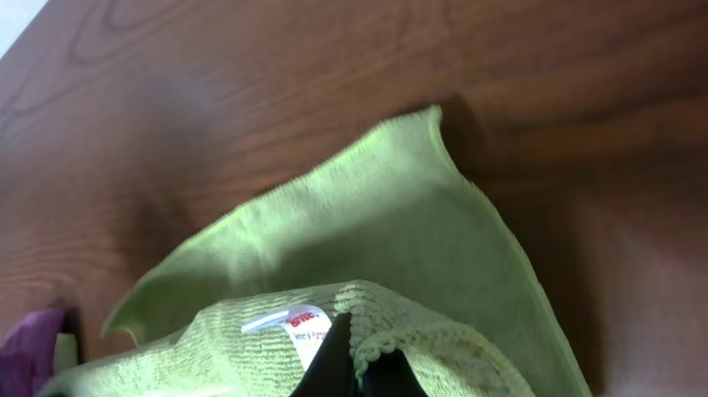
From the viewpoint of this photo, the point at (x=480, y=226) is 16.8 cm away.
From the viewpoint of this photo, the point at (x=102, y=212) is 37.0 cm away.
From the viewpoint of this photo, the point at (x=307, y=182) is 22.1 cm away.
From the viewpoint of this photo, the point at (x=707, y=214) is 12.8 cm away.
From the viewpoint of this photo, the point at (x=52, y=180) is 44.3 cm away.
